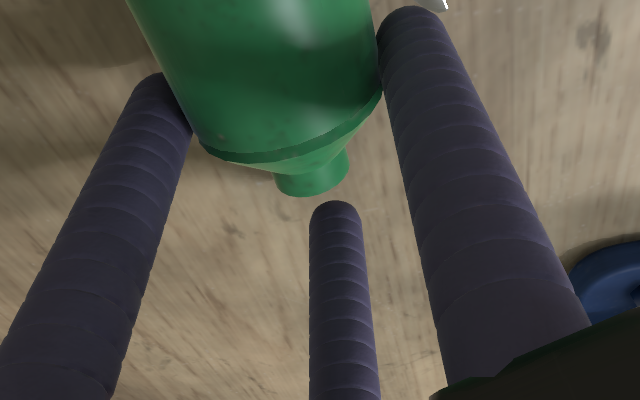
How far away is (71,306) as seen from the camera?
7.1 cm

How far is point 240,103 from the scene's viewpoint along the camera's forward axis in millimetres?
95

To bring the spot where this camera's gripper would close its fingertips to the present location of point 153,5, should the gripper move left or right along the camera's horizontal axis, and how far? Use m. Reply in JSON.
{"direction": "left", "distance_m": 0.024}

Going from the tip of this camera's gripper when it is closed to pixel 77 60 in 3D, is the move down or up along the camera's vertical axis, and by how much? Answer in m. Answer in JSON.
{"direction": "up", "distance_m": 0.019}

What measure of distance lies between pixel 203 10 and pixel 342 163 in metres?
0.057

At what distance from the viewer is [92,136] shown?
0.165 m

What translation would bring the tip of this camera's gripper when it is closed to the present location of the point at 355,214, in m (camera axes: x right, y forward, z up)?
(0.016, 0.013, -0.028)

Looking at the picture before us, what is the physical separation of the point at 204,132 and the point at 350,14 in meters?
0.039

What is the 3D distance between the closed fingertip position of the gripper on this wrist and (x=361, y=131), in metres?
0.032

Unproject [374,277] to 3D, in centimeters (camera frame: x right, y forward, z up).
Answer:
(2.4, 21.9, -3.5)

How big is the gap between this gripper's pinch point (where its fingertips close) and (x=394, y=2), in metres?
0.041

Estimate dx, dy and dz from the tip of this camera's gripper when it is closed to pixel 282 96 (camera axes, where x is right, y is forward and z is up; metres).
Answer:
(-0.003, -0.045, -0.004)

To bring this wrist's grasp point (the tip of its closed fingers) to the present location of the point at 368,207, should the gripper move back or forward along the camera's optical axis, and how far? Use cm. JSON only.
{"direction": "forward", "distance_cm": 5.0}

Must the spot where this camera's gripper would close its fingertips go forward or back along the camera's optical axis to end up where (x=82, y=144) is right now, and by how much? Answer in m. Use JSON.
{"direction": "forward", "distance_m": 0.028}

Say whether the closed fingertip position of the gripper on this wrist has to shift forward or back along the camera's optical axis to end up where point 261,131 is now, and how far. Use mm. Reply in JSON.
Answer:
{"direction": "back", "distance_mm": 40}

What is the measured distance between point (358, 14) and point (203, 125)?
3.9 centimetres

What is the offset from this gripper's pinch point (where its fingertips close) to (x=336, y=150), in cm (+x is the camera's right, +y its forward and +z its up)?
(0.9, -2.5, -1.2)

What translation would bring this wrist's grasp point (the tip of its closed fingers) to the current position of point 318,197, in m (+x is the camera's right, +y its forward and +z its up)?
(0.004, 0.047, -0.022)

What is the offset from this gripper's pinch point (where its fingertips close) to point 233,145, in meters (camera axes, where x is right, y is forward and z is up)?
(-0.014, -0.036, -0.012)

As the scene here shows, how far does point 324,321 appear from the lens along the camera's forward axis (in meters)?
0.123
